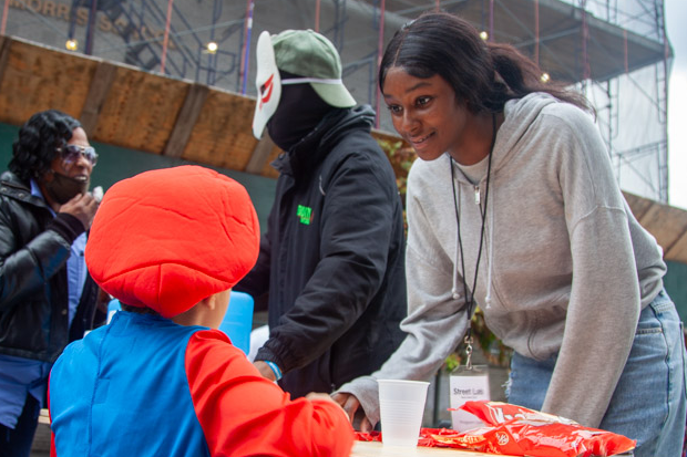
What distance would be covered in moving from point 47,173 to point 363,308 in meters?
1.50

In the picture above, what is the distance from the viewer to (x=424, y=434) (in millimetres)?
1993

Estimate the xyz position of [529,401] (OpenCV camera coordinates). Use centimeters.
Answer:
(54, 51, 227)

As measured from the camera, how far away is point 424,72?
2.13 m

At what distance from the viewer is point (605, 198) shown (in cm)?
197

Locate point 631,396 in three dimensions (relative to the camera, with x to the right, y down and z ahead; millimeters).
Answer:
(731, 434, 2008)

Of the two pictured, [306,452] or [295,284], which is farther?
[295,284]

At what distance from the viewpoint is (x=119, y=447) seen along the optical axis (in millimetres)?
1553

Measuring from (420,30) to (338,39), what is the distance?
52.9 feet

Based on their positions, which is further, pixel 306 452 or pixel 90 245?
pixel 90 245

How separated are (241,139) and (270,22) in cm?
757

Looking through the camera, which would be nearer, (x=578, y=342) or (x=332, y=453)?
(x=332, y=453)

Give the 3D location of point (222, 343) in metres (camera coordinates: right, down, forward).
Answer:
(-0.26, 0.25, 1.59)

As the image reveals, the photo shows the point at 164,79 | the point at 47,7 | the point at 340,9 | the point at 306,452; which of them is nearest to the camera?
the point at 306,452

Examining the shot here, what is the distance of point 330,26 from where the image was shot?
18062 mm

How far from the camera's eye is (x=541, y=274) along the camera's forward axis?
7.07 ft

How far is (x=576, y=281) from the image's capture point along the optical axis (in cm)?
195

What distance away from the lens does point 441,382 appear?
12.5m

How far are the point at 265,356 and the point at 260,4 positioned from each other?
1603 cm

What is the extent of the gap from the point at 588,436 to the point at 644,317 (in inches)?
20.8

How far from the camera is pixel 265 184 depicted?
10831 millimetres

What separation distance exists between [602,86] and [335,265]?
816 inches

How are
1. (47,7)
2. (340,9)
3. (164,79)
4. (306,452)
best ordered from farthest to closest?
(340,9) → (47,7) → (164,79) → (306,452)
